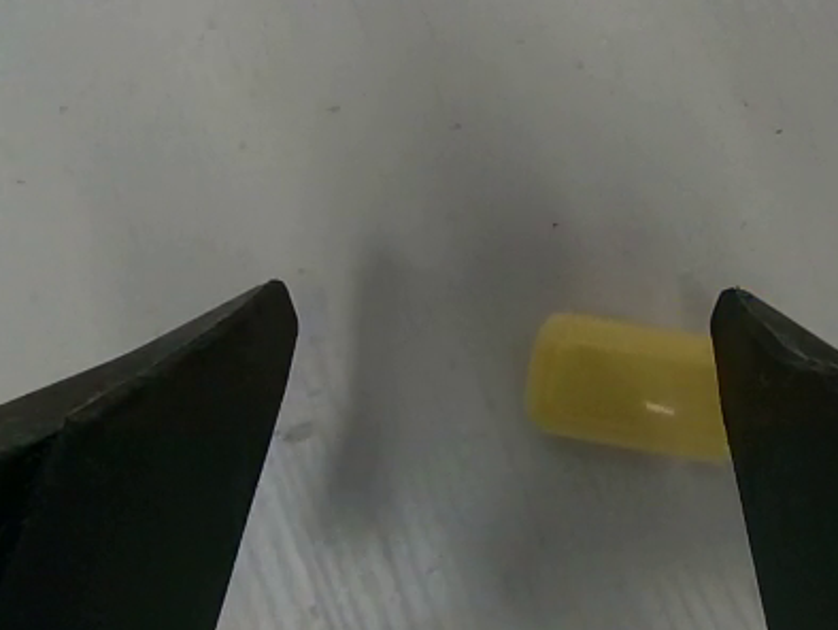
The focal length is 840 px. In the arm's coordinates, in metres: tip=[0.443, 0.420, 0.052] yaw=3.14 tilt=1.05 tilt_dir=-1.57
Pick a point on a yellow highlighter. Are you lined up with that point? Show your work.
Yellow highlighter: pixel (613, 382)
Spot straight below the gripper: (508, 311)
Error right in the image: about 0.021 m
Error up in the image: about -0.014 m
Image right, in the arm's axes = (cos(yaw), sin(yaw)) = (cos(3.14), sin(3.14)) = (-1.000, 0.002)
Image up, in the arm's axes = (-sin(yaw), cos(yaw)) = (-0.002, -1.000)
Move = error right * image right + error up * image up = 0.021 * (-1.000, 0.002) + (-0.014) * (-0.002, -1.000) = (-0.021, 0.014) m
New position = tip + move = (0.443, 0.420) + (-0.021, 0.014) = (0.422, 0.434) m
Distance to move = sqrt((-0.021)^2 + 0.014^2) = 0.025 m
Lined up (within 0.02 m)? 0.025 >= 0.02, so no
